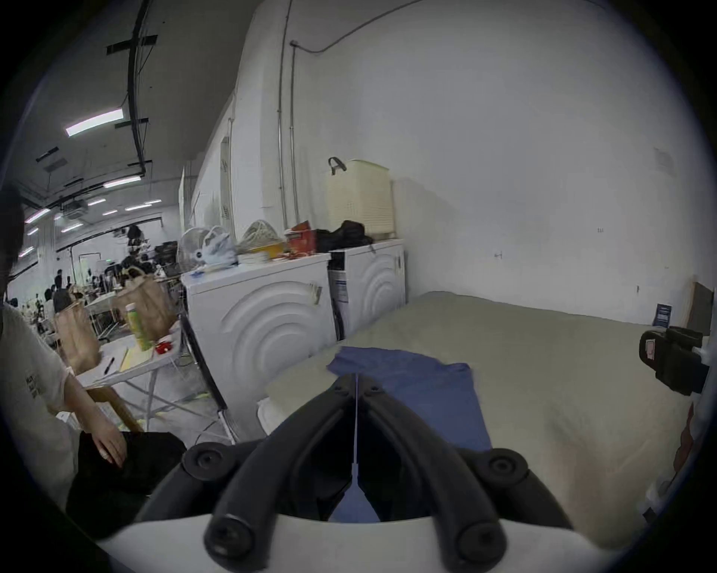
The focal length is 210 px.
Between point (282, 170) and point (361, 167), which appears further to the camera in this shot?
point (282, 170)

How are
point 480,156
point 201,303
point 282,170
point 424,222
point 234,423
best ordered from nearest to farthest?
point 201,303 → point 234,423 → point 480,156 → point 424,222 → point 282,170

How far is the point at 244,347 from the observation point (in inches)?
23.94

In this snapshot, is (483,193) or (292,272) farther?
(483,193)

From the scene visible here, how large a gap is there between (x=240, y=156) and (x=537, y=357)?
98.79 inches

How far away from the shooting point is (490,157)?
2.990 ft

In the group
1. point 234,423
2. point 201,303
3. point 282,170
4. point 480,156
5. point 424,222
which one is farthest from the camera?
point 282,170

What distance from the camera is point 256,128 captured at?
4.247 ft

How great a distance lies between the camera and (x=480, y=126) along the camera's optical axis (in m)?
0.875

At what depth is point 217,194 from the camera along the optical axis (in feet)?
6.636

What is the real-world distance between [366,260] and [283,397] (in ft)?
2.375

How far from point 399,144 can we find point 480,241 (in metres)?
0.858

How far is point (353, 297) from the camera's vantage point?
0.995 meters

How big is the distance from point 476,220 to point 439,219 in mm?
239

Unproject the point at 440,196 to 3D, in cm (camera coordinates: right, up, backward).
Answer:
(50.8, 57.0, -119.0)

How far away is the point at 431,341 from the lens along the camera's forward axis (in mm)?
740

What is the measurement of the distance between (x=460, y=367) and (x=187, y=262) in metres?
1.524

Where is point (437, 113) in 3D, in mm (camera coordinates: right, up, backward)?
(508, 1129, -1006)

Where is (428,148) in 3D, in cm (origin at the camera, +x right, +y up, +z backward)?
(44.9, 89.9, -113.3)

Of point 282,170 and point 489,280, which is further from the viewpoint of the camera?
point 282,170

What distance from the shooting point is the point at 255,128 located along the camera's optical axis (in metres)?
1.307

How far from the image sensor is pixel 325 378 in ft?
1.928

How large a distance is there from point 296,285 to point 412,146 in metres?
1.200
